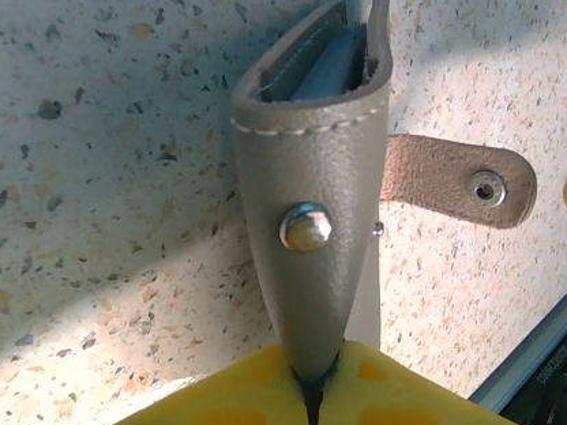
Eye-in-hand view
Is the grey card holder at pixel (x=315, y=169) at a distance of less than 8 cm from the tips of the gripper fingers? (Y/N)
Y.
